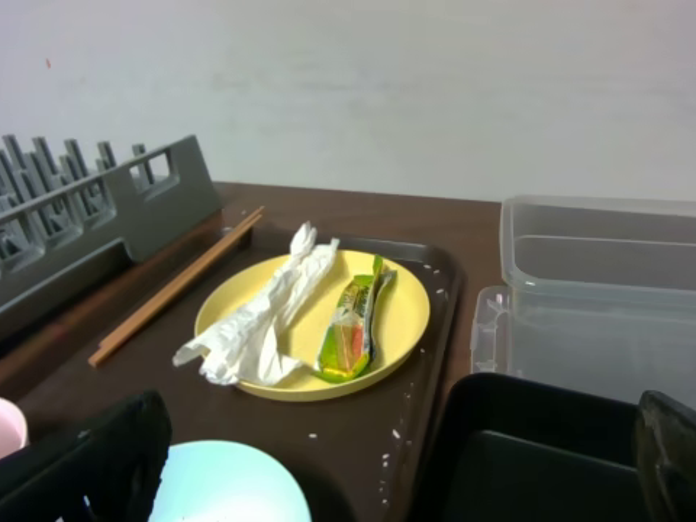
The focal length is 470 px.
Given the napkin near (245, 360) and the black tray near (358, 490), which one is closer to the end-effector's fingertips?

The black tray

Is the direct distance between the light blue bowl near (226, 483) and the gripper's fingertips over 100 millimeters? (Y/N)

Y

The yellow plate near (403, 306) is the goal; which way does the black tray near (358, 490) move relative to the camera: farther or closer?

Farther

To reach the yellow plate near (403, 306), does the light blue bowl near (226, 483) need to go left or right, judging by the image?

Right

